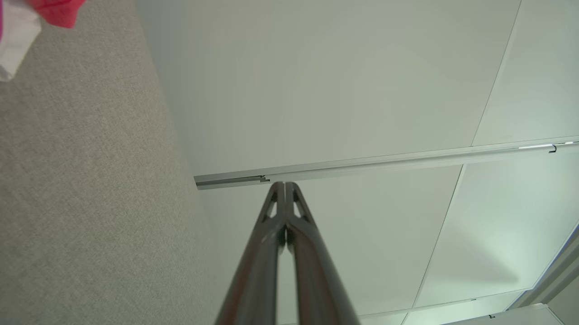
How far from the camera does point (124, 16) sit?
0.271 m

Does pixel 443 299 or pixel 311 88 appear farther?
pixel 443 299

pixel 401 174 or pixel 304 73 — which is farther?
pixel 401 174

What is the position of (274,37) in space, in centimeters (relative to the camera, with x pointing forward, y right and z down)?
(56.6, -3.9, -35.1)

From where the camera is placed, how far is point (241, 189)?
0.819 meters

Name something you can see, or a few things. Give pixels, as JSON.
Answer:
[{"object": "garment", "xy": [27, 18]}]

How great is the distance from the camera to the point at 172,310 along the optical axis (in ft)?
0.939

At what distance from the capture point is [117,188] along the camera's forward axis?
0.215 meters

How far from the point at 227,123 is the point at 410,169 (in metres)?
0.660

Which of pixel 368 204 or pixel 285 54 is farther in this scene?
pixel 368 204

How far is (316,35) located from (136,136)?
0.511 m

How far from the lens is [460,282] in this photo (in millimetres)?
1231

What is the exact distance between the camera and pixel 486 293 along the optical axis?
132.3cm

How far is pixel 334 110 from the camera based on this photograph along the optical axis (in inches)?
26.86

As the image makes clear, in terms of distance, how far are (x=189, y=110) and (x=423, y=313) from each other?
68.91 inches

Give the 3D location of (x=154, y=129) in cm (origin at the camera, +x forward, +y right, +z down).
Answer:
(30.7, -18.9, -6.1)

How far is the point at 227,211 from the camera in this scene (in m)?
0.861

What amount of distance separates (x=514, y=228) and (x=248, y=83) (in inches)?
54.35
